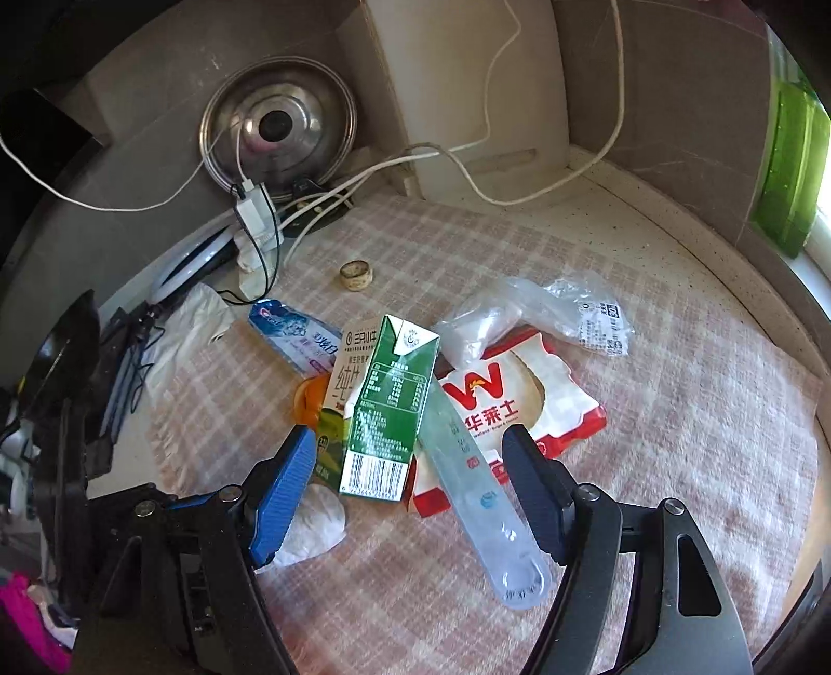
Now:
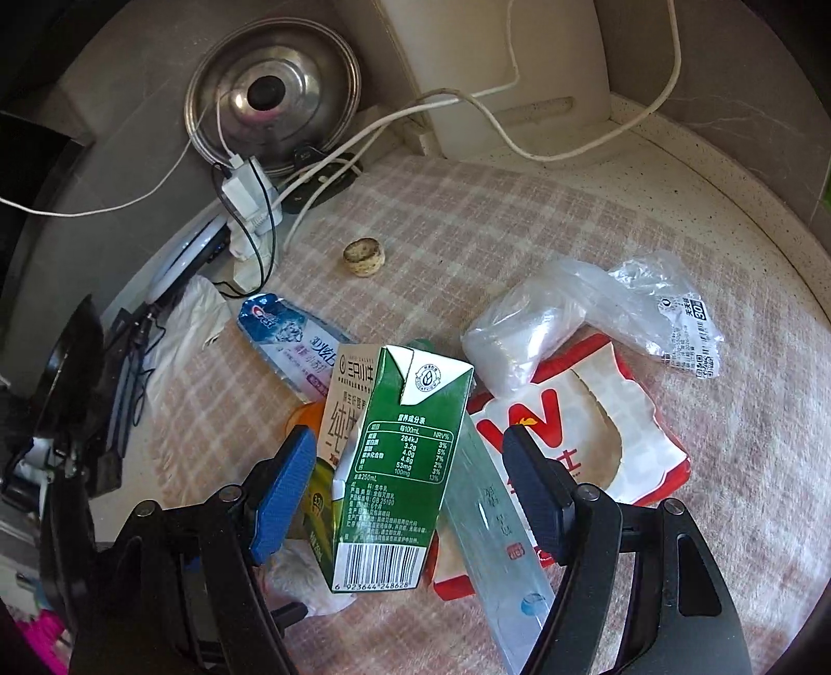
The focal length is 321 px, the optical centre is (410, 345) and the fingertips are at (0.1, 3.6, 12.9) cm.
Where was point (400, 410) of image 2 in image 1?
[393, 358]
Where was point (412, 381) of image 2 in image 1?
[401, 339]
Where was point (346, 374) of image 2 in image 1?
[352, 343]
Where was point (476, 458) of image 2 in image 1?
[443, 404]
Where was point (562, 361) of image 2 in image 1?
[504, 346]
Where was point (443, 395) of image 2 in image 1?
[420, 352]
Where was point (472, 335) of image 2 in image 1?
[439, 325]
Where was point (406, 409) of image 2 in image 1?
[396, 358]
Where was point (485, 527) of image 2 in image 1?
[450, 448]
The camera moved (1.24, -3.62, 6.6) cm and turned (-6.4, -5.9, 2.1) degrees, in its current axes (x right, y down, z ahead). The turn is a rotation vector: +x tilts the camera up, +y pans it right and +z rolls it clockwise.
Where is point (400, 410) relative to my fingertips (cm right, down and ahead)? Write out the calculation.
Same point in image 1: (393, 358)
Lens distortion: small
Without the rotation = (393, 358) rotated by (6.4, 5.9, -2.1) degrees = (426, 322)
Shift in y = 322 - 410 = -88 px
Pixels from centre = 322 - 345 = -23 px
Depth = (focal length × move down - pixels from centre × move ahead) / shift = (321 × (-3.62) - (-23) × 6.6) / (-88) = (-1162.02 - (-151.8)) / (-88) = -1010.22 / (-88) = 11.5 cm
Right of the camera = (x - centre x) × depth / focal length = (400 - 410) × 11.5 / 321 = -0.4 cm
Down from the camera = (y - centre y) × depth / focal length = (410 - 345) × 11.5 / 321 = 2.3 cm
Offset = (right, down, depth) - fingertips = (-0.4, 2.3, 11.5) - (0.1, 3.6, 12.9) = (-0.5, -1.3, -1.4) cm
Between the fingers? maybe
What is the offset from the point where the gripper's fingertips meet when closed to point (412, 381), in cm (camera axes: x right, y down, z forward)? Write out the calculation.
Same point in image 1: (401, 339)
Lens distortion: small
Without the rotation = (401, 339) rotated by (6.4, 5.9, -2.1) degrees = (433, 303)
Shift in y = 303 - 381 = -78 px
Pixels from centre = 303 - 345 = -42 px
Depth = (focal length × move down - pixels from centre × move ahead) / shift = (321 × (-3.62) - (-42) × 6.6) / (-78) = (-1162.02 - (-277.2)) / (-78) = -884.82 / (-78) = 11.3 cm
Right of the camera = (x - centre x) × depth / focal length = (412 - 410) × 11.3 / 321 = 0.1 cm
Down from the camera = (y - centre y) × depth / focal length = (381 - 345) × 11.3 / 321 = 1.3 cm
Offset = (right, down, depth) - fingertips = (0.1, 1.3, 11.3) - (0.1, 3.6, 12.9) = (0.0, -2.3, -1.6) cm
Between the fingers? no
